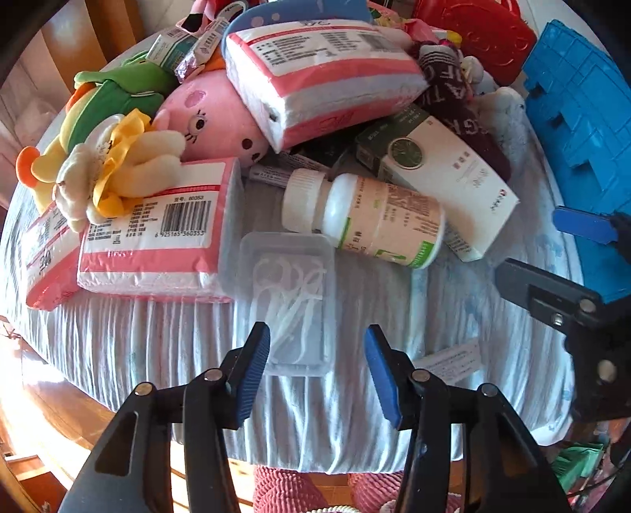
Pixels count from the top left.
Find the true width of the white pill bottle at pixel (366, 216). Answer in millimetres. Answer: 46 mm
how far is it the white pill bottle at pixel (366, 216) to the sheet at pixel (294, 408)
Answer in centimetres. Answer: 12.3 cm
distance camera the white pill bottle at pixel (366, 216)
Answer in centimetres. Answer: 13.5 cm
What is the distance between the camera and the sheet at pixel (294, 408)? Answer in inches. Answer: 5.1 in
